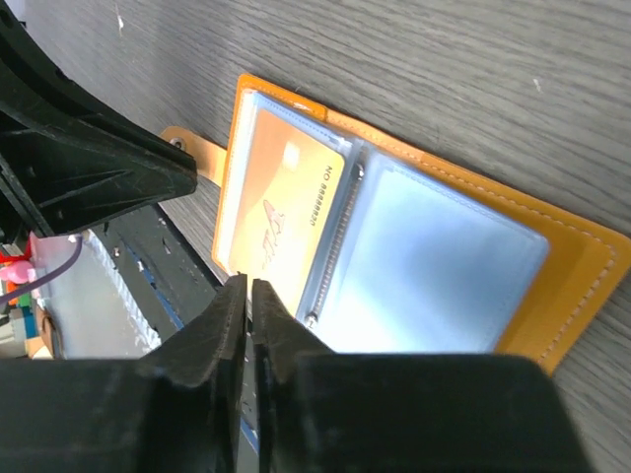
1. lateral offset of the card holder near <591, 258> from the gripper fingers in cm? Round it.
Probably 9cm to the right.
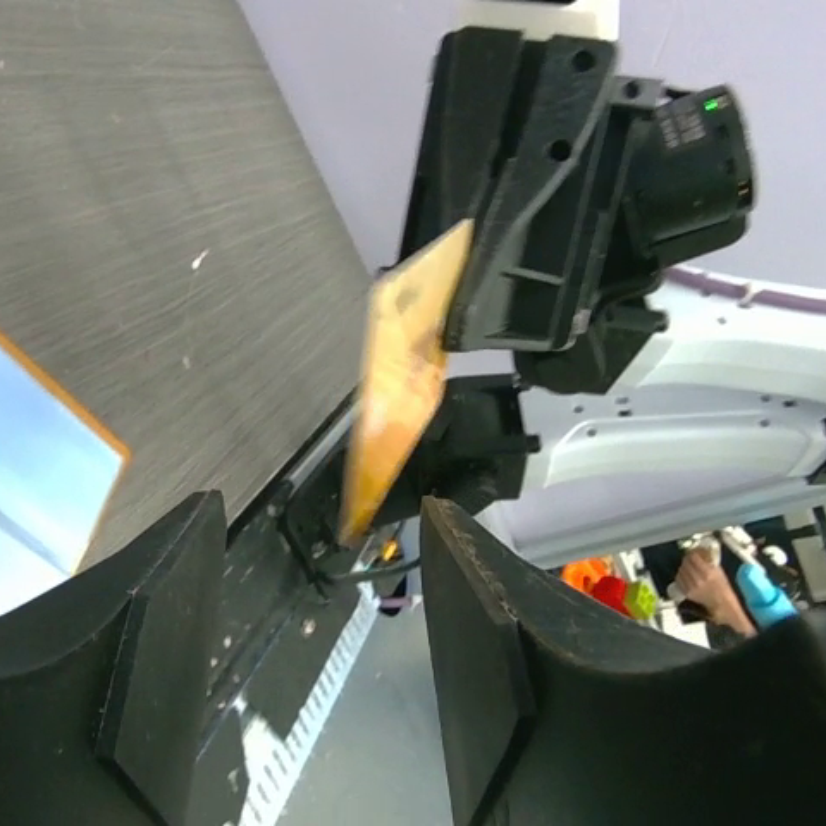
2. lateral offset of the gold card near <405, 360> from the gripper fingers in cm? Round it.
Probably 2cm to the right.
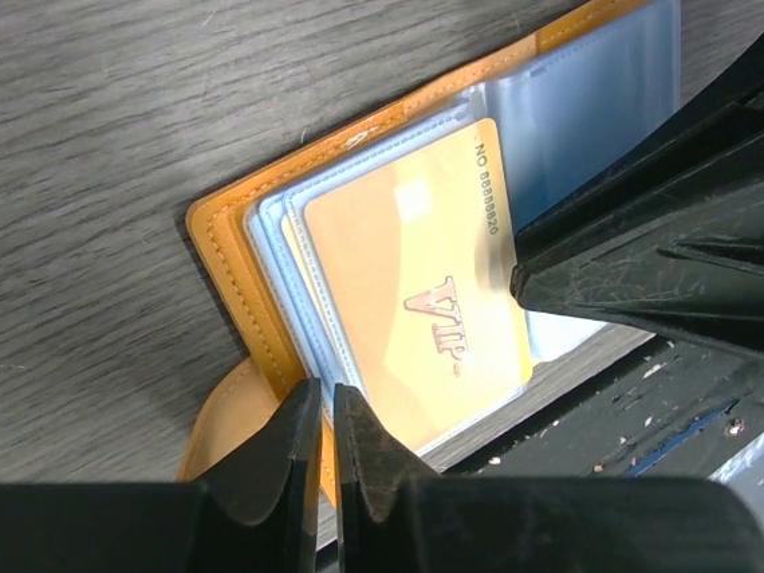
3. lateral offset of the card holder near <215, 220> from the gripper fingers in cm? Round it.
Probably 2cm to the left.
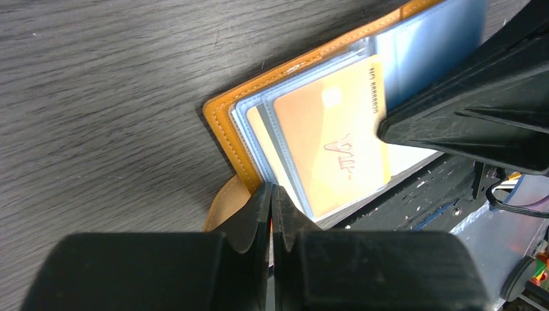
4. lateral offset of the card holder near <218, 106> from the gripper fingers in cm? Round it.
Probably 2cm to the left.
